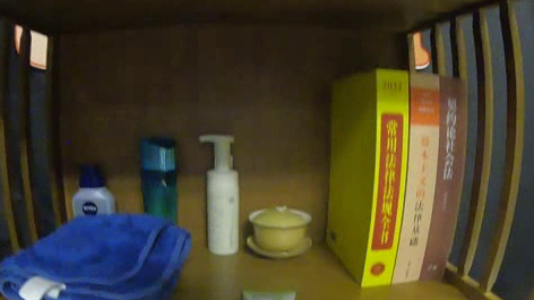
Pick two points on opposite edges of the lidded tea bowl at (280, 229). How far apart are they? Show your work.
True size ≈ 7.9 cm
Opposite edges: (249, 232), (309, 232)
Apparent size = 309 - 249 = 60 px
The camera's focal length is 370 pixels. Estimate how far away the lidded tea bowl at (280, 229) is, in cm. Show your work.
Depth = focal length × true size / apparent size = 370 × 7.9 / 60 = 48.7 cm
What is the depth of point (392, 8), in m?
0.37
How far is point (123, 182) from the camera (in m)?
0.52
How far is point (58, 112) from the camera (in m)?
0.50
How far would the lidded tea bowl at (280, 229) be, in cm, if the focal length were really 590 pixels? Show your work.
Depth = focal length × true size / apparent size = 590 × 7.9 / 60 = 77.7 cm
